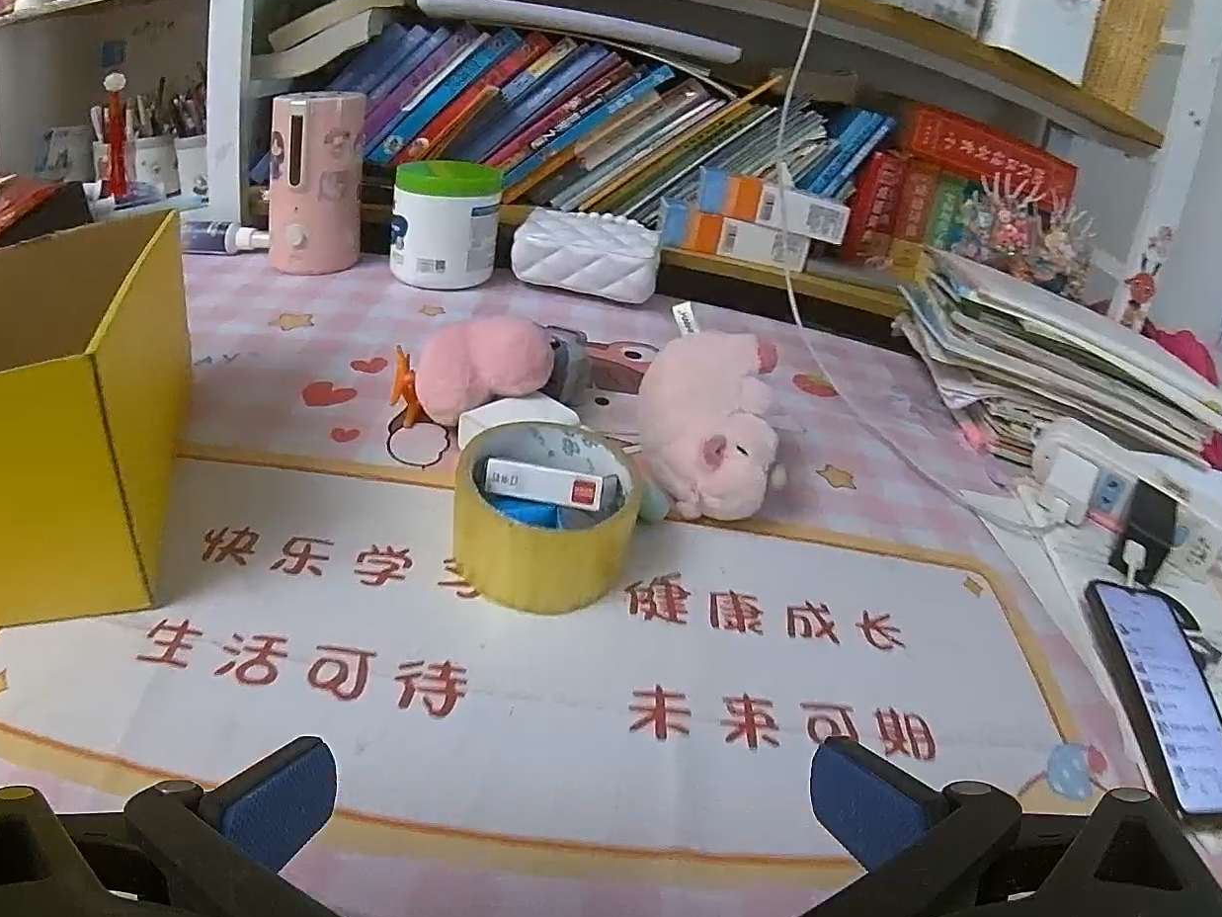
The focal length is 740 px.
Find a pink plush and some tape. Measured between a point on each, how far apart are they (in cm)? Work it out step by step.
Pink plush: at (472, 364), depth: about 38.3 cm
Tape: at (527, 568), depth: about 30.0 cm
Difference across the image: about 11.4 cm
Depth difference = 38.3 - 30.0 = 8.3 cm
Total distance = sqrt(difference across the image^2 + depth difference^2) = sqrt(11.4^2 + 8.3^2) = 14.1 cm
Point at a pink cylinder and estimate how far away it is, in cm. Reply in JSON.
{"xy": [312, 199], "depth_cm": 54.1}
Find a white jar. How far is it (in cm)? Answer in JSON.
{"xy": [445, 203], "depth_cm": 53.0}
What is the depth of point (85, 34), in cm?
67.1
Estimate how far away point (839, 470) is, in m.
0.45
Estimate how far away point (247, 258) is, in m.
0.61
